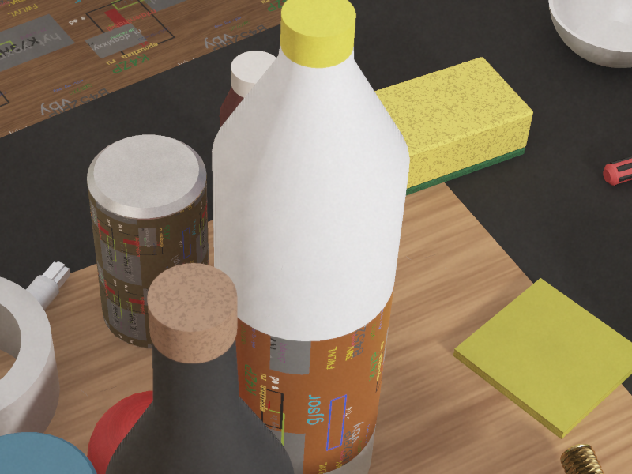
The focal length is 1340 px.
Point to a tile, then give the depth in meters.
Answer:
(549, 357), 0.810 meters

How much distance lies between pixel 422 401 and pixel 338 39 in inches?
12.57

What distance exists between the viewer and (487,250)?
0.877 m

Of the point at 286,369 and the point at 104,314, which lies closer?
the point at 286,369

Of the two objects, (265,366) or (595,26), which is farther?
(595,26)

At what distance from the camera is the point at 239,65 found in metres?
0.804

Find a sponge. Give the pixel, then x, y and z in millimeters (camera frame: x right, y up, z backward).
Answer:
(457, 122), at (95, 77, -901)

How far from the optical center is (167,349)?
448 millimetres

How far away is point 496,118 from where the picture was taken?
35.63 inches

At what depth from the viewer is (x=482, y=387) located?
0.801 meters

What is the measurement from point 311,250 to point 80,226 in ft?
1.107

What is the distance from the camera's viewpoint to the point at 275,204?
0.565m

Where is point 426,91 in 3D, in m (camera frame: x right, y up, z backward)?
(0.076, 0.100, -0.921)

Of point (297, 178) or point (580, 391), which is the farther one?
point (580, 391)

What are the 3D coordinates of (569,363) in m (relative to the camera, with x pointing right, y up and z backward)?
(0.153, -0.076, -0.808)

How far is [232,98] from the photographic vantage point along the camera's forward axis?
2.666ft

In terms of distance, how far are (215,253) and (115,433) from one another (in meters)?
0.128

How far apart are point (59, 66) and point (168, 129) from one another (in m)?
1.544

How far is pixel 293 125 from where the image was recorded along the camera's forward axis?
0.552 meters
